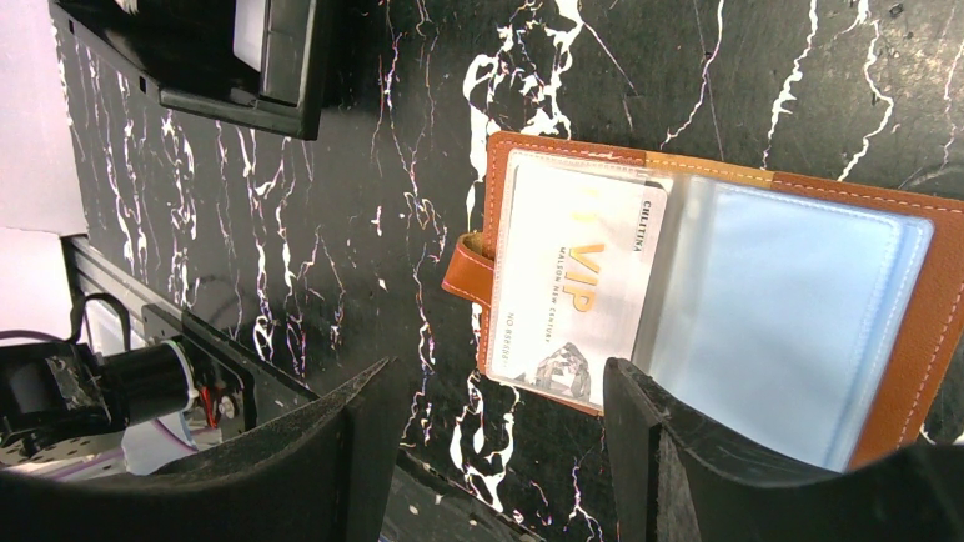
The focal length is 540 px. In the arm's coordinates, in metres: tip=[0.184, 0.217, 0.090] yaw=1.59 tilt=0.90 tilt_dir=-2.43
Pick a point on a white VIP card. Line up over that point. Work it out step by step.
White VIP card: pixel (582, 219)
Spot straight below the gripper: (615, 323)
Gap right in the image ~ -0.010 m
Gap up in the image ~ 0.037 m
Image right, in the arm's axes = (cos(yaw), sin(yaw)) = (cos(1.59), sin(1.59)) = (-0.019, 1.000)
Image up, in the arm's axes = (-sin(yaw), cos(yaw)) = (-1.000, -0.019)
Move = gap right * image right + gap up * image up = -0.010 * (-0.019, 1.000) + 0.037 * (-1.000, -0.019) = (-0.037, -0.011) m
New position = tip + move = (0.184, 0.217) + (-0.037, -0.011) = (0.147, 0.206) m
Distance to move = sqrt((-0.037)**2 + (-0.011)**2) = 0.039 m
Already lined up (within 0.02 m)? 0.039 >= 0.02, so no
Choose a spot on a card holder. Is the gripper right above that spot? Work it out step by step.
Card holder: pixel (818, 274)
Spot straight below the gripper: (615, 323)
Gap right in the image ~ 0.063 m
Gap up in the image ~ 0.024 m
Image right, in the arm's axes = (cos(yaw), sin(yaw)) = (cos(1.59), sin(1.59)) = (-0.019, 1.000)
Image up, in the arm's axes = (-sin(yaw), cos(yaw)) = (-1.000, -0.019)
Move = gap right * image right + gap up * image up = 0.063 * (-0.019, 1.000) + 0.024 * (-1.000, -0.019) = (-0.025, 0.063) m
New position = tip + move = (0.184, 0.217) + (-0.025, 0.063) = (0.159, 0.280) m
Distance to move = sqrt((-0.025)**2 + 0.063**2) = 0.068 m
Lined up (within 0.02 m)? 0.068 >= 0.02, so no
